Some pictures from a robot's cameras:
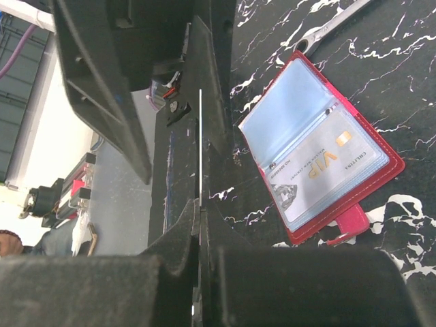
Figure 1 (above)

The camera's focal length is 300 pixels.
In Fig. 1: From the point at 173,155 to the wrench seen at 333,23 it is 0.288 m.
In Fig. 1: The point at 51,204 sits 1.000 m from the camera.
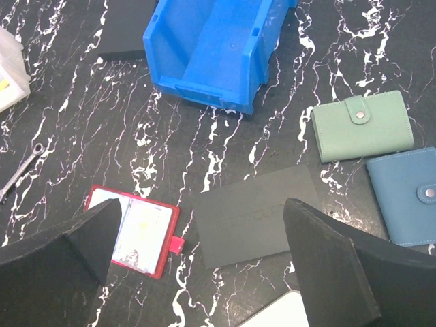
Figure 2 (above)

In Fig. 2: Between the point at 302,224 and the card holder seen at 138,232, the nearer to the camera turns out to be the point at 302,224.
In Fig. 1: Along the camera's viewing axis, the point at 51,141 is 2.216 m out.
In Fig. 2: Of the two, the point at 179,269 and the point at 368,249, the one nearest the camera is the point at 368,249.
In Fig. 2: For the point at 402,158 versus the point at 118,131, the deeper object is the point at 118,131.
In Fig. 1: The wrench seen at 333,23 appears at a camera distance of 0.276 m.
